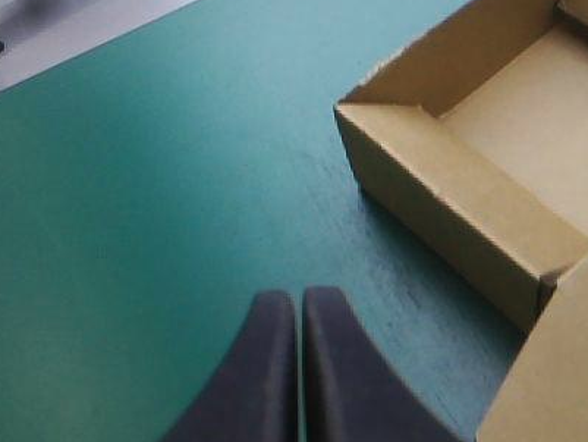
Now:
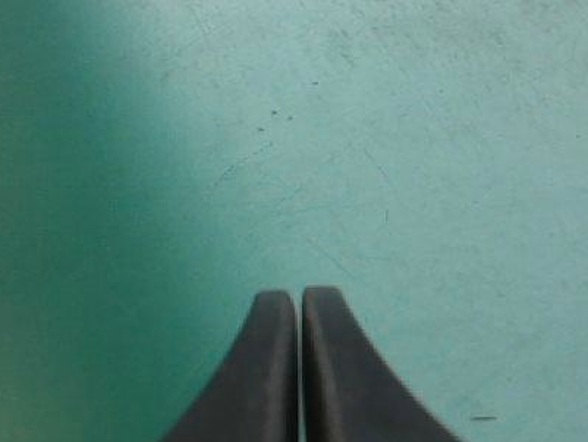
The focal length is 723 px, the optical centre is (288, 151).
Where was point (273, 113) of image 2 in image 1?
hidden
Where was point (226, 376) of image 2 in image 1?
on the gripper
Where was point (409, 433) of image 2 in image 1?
on the gripper
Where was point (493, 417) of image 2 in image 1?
out of view
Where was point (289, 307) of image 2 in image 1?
on the gripper
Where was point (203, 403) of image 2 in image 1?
on the gripper
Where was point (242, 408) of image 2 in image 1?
on the gripper
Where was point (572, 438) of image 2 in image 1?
out of view
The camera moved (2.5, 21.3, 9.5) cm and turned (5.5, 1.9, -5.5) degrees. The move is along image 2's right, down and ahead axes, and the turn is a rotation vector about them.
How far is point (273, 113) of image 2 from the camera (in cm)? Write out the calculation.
Same point in image 1: hidden, so can't triangulate
Depth by eye ≈ 38.4 cm
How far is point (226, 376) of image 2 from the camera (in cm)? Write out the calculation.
Same point in image 1: it moves with the camera, so can't triangulate
Depth by eye ≈ 8.9 cm
